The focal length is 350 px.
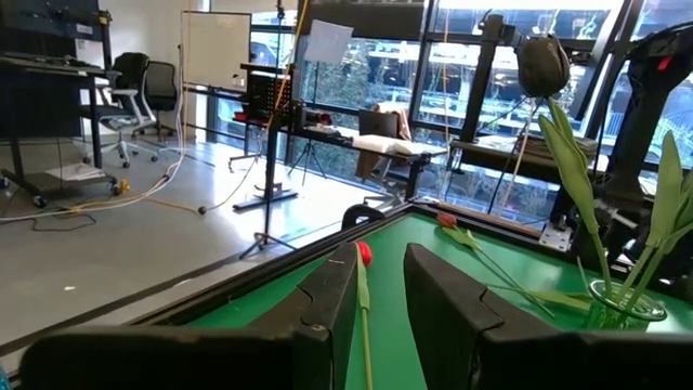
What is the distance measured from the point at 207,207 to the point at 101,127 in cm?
165.1

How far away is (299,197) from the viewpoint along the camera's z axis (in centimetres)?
350.2

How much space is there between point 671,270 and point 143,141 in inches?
205.83

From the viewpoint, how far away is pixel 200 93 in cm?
457.9

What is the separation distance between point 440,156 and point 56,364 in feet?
8.65

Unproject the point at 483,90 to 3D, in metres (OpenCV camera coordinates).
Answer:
(0.426, -0.344, 1.111)

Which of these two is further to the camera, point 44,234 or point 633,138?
point 44,234

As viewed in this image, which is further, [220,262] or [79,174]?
[79,174]

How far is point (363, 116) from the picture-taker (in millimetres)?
2666

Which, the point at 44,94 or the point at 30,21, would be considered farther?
the point at 44,94

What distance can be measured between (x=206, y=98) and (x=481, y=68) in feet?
14.12

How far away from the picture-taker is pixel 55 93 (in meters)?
2.94

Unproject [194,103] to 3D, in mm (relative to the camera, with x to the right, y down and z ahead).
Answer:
(-2091, -1279, 4701)

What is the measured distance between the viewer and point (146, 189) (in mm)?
3161

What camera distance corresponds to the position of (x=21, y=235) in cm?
214.2

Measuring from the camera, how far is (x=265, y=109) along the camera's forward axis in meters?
2.53

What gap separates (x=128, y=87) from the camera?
138.07 inches
